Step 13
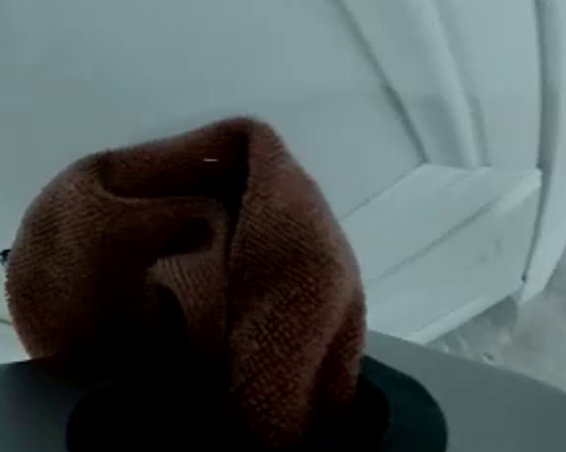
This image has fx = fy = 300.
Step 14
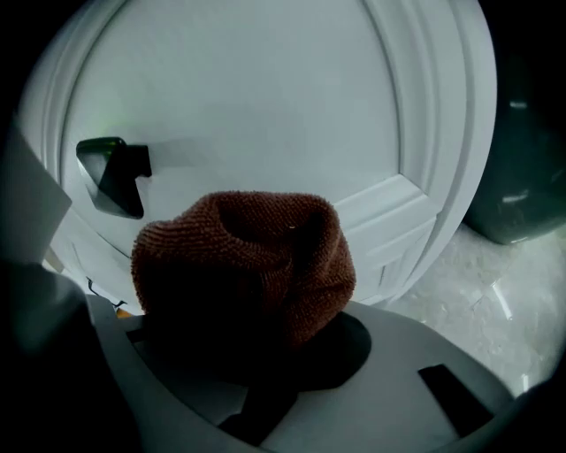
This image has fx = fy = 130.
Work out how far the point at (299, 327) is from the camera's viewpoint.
6.0 centimeters
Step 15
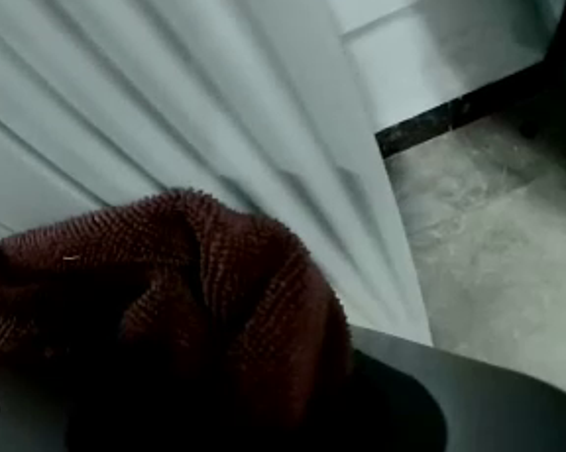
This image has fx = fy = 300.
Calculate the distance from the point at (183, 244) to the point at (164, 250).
0.5 centimeters
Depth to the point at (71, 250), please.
6.6 centimeters
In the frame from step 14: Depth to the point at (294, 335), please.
6.0 centimeters
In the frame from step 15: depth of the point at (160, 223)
7.1 centimeters
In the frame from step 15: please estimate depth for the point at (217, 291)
7.1 centimeters
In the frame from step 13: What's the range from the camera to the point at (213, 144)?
7.0 centimeters
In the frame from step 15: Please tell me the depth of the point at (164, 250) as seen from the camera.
7.0 centimeters
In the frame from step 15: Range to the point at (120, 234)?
6.8 centimeters
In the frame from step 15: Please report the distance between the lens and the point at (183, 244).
7.2 centimeters
